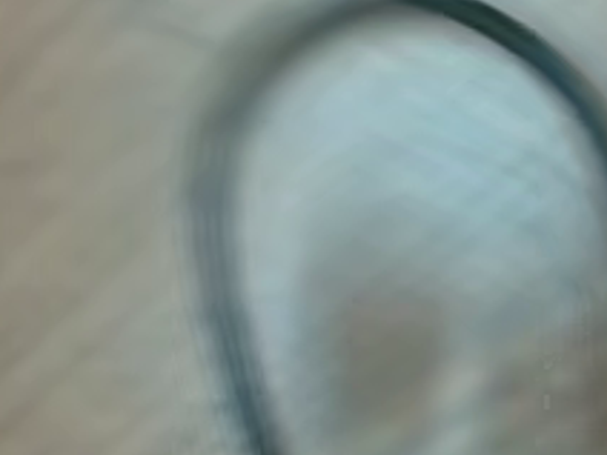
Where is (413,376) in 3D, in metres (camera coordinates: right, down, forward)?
(0.024, 0.032, 0.199)

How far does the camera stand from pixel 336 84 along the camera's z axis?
7.90 inches

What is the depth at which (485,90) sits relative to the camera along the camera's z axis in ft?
0.63

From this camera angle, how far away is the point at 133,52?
0.21 meters

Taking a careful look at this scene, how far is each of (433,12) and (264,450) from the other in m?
0.10

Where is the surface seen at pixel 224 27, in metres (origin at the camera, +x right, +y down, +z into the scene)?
(-0.017, -0.044, 0.207)

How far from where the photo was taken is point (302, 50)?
20.2 centimetres

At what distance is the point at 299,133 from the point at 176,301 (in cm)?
4.8

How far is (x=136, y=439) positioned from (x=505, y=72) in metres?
0.12

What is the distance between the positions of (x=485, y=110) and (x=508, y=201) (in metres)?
0.02

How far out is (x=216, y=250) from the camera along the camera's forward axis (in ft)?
0.69

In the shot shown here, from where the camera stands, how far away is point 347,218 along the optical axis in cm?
20.1

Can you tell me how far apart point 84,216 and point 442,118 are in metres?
0.09

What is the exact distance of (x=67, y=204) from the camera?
22.0 cm

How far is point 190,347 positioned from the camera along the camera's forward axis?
0.699 ft

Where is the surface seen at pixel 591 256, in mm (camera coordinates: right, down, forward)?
(59, 6, 187)

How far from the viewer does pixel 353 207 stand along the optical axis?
0.20 meters

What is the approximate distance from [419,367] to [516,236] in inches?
1.38
